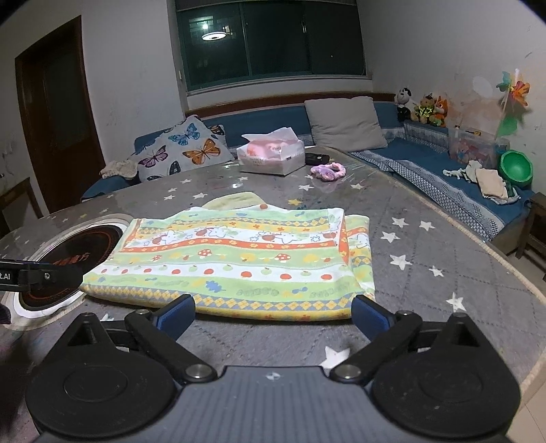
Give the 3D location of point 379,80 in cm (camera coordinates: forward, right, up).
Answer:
(230.1, 121.3, 176.5)

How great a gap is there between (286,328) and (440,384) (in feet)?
0.517

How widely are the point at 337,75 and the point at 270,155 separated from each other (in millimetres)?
2615

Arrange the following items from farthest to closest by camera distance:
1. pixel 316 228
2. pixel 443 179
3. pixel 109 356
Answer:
pixel 443 179, pixel 316 228, pixel 109 356

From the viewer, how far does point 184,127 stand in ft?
5.283

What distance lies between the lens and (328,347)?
0.171m

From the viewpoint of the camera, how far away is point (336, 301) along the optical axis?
0.191 metres

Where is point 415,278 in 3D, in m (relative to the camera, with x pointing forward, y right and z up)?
(0.215, 0.138, -0.041)

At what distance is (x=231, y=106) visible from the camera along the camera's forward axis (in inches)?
80.69

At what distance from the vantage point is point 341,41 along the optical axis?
7.404 feet

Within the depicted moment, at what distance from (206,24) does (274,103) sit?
1258 mm

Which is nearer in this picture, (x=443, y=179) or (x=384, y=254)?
(x=384, y=254)

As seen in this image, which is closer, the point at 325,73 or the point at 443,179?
the point at 443,179

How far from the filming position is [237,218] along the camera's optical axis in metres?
0.310

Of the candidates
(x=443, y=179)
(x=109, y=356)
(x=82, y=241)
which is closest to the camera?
(x=109, y=356)

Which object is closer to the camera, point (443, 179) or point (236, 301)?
point (236, 301)

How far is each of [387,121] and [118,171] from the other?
2189 millimetres

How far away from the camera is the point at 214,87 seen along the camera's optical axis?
2.181 m

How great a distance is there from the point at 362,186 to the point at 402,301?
262 millimetres

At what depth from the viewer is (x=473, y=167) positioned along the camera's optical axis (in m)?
1.112

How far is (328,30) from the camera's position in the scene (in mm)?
2164

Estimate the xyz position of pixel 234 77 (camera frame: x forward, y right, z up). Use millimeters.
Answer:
(2309, -412, 1682)

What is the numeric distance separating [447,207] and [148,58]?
2.324 meters
